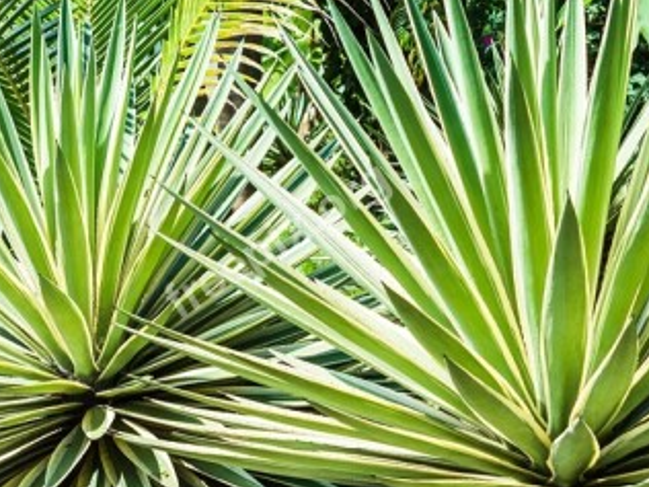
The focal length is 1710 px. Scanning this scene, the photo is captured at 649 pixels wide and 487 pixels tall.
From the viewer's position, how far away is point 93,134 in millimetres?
4677

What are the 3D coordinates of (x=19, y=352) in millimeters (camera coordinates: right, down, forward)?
(-821, 293, 4592)

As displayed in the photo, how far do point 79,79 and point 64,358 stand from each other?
0.85 m

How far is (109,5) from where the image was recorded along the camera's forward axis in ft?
21.4

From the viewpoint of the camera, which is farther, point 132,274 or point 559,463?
point 132,274

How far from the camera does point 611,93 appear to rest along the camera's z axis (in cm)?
317

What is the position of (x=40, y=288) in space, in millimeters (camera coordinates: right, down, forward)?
(-748, 119, 4489)

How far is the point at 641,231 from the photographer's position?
3.08 meters

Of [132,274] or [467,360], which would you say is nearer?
[467,360]

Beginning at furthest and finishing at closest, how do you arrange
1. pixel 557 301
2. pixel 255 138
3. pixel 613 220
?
pixel 255 138, pixel 613 220, pixel 557 301

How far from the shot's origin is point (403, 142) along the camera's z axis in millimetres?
3346

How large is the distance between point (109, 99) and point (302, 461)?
2.05 m

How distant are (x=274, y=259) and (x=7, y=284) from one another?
1411 mm

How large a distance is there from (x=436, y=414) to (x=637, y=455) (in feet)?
1.25

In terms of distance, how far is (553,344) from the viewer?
3039 mm

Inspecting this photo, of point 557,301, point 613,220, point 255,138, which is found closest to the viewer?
point 557,301

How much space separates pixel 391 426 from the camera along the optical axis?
316 cm

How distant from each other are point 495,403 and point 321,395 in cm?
37

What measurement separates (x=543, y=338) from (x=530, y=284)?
151 millimetres

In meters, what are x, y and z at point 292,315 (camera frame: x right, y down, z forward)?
(-0.06, 0.14, 3.32)

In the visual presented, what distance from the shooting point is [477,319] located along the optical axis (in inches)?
125

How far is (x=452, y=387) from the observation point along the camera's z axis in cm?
310
